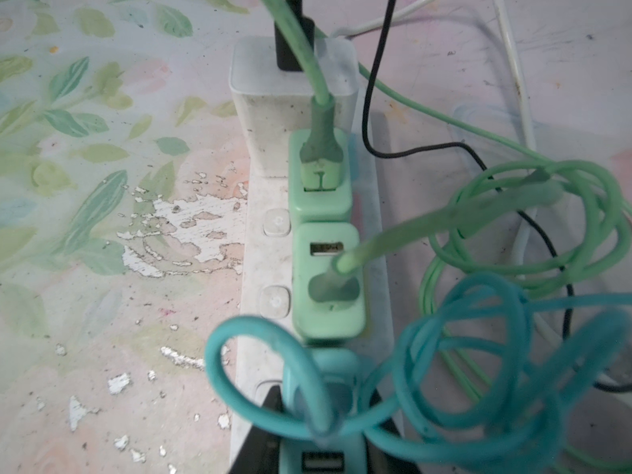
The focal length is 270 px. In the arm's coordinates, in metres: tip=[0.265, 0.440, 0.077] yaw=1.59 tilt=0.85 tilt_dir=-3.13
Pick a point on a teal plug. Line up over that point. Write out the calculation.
Teal plug: at (347, 451)
Where the gripper would land: (316, 399)
Offset right in the picture ≈ 0.009 m
Offset up in the picture ≈ -0.009 m
Picture right, in the arm's axes = (cos(yaw), sin(yaw)) = (cos(1.59), sin(1.59)) = (-0.019, 1.000)
Picture up, in the arm's axes = (-sin(yaw), cos(yaw)) = (-1.000, -0.019)
Move = offset right × picture right + offset up × picture up = 0.009 × (-0.019, 1.000) + (-0.009) × (-1.000, -0.019) = (0.009, 0.009) m
New position = tip + move = (0.265, 0.440) + (0.009, 0.009) = (0.274, 0.449) m
Length of the move = √(0.009² + 0.009²) = 0.013 m
Lined up to begin with (within 0.02 m)? 0.013 < 0.02, so yes
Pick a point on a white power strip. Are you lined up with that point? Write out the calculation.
White power strip: at (256, 226)
Where the gripper would land: (316, 399)
Offset right in the picture ≈ -0.031 m
Offset up in the picture ≈ 0.074 m
Picture right, in the arm's axes = (cos(yaw), sin(yaw)) = (cos(1.59), sin(1.59)) = (-0.019, 1.000)
Picture up, in the arm's axes = (-sin(yaw), cos(yaw)) = (-1.000, -0.019)
Move = offset right × picture right + offset up × picture up = -0.031 × (-0.019, 1.000) + 0.074 × (-1.000, -0.019) = (-0.073, -0.032) m
New position = tip + move = (0.265, 0.440) + (-0.073, -0.032) = (0.192, 0.408) m
Length of the move = √((-0.073)² + (-0.032)²) = 0.080 m
Lined up (within 0.02 m)? 0.080 ≥ 0.02, so no
